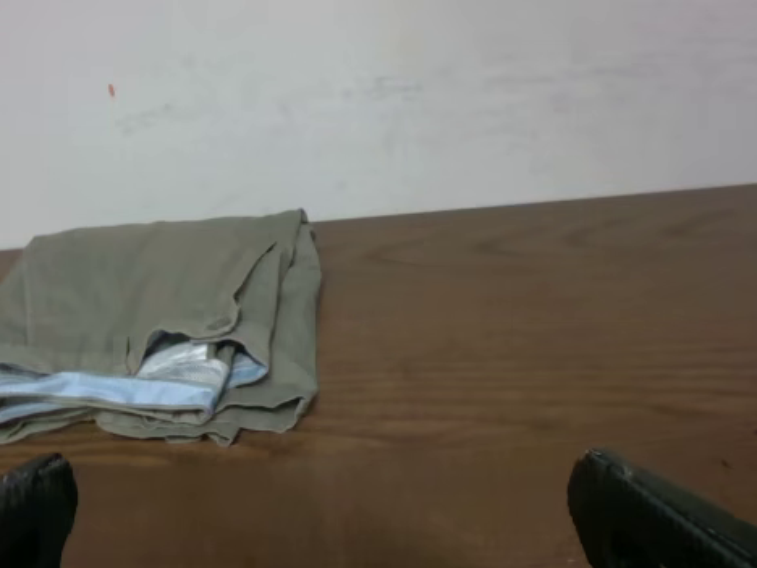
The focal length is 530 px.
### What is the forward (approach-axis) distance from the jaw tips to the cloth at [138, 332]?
0.272 m.

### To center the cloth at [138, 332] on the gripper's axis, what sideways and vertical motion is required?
Left: 0.141 m, down: 0.130 m.

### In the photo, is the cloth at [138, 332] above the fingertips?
Yes.

